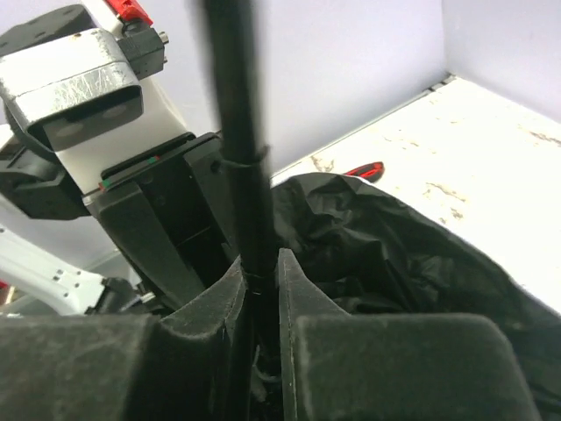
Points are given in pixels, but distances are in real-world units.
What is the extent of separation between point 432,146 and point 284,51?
1.090 ft

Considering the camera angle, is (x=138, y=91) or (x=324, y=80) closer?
(x=138, y=91)

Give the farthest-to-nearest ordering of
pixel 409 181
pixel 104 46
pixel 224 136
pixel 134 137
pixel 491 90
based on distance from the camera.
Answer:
pixel 491 90
pixel 409 181
pixel 134 137
pixel 104 46
pixel 224 136

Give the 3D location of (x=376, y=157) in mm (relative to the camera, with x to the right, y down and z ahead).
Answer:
(185, -108, 678)

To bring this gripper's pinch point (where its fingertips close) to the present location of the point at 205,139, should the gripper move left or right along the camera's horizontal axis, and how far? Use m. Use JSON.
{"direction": "left", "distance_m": 0.032}

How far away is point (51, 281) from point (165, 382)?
0.530 meters

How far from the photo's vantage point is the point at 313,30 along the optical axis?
644mm

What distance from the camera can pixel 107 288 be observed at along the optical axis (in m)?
0.522

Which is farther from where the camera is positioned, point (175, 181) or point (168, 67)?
point (168, 67)

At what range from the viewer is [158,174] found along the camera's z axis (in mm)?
161

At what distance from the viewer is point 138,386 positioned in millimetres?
31

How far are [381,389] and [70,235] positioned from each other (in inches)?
35.39

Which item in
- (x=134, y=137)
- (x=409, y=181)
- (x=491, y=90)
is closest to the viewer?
(x=134, y=137)

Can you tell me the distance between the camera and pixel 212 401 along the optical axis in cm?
5.7

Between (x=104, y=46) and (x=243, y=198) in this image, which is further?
(x=104, y=46)

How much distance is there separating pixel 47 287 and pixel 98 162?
0.402 m

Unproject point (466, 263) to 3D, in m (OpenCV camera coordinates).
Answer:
(0.186, 0.052, 0.346)

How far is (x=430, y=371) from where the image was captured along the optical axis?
3.0 centimetres

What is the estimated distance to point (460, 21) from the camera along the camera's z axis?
65.8 cm

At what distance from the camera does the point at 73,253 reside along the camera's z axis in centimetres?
81.2

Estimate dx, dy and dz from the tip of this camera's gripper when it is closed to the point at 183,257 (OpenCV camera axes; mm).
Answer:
(-44, 3, 25)

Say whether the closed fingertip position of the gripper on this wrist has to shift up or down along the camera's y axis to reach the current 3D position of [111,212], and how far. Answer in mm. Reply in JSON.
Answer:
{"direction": "up", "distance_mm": 19}

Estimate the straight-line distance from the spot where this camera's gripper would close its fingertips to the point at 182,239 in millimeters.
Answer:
54

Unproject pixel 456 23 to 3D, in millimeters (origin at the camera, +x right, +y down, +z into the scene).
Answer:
(343, -374, 673)

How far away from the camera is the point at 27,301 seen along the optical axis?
0.826 m

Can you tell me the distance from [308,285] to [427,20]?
0.779 m

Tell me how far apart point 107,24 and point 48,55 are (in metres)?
0.028
